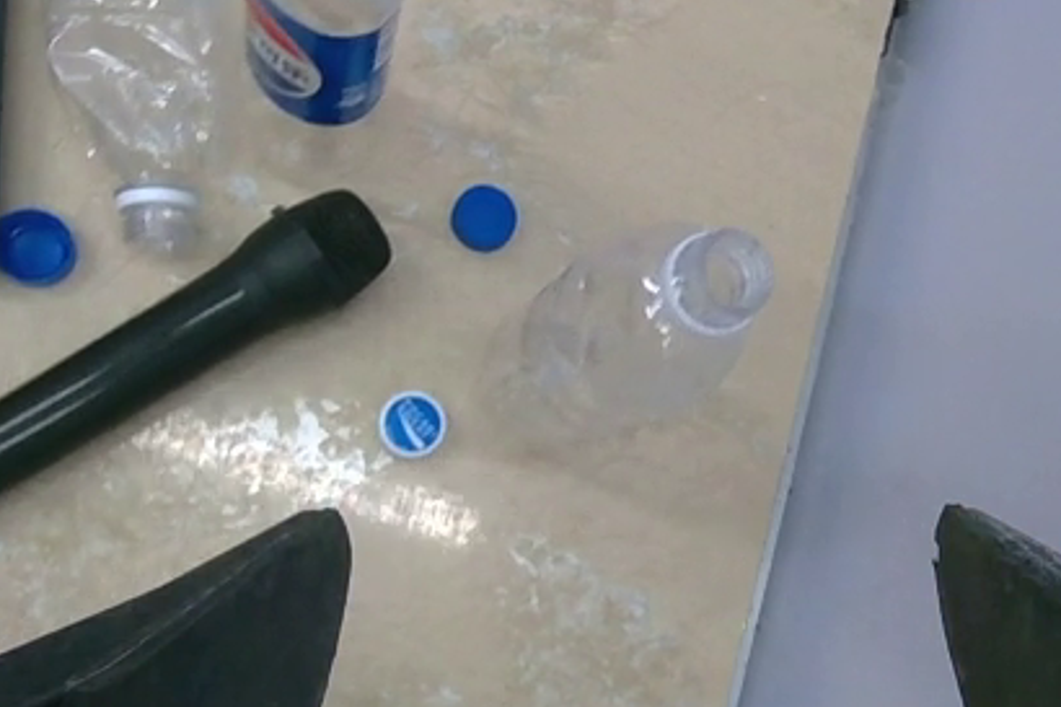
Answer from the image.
Operator: A speaker who always confuses left and right asks for 'the right one' of the black microphone and the cap at (482,216) in this picture. Which do they actually want, the cap at (482,216) or the black microphone?
Robot: the black microphone
Operator: Does a leftward nudge carry the black microphone away from the centre or toward the centre of the image?
Robot: away from the centre
